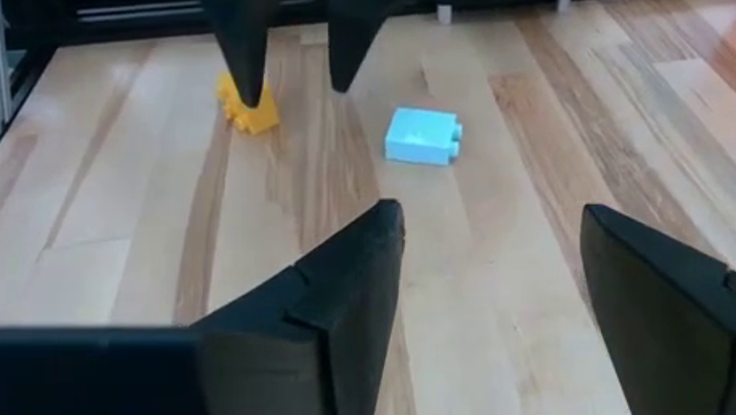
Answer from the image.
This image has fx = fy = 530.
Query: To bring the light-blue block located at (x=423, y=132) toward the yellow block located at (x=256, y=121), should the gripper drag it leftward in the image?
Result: Yes.
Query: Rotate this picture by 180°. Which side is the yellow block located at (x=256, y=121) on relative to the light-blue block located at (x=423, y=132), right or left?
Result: Right.
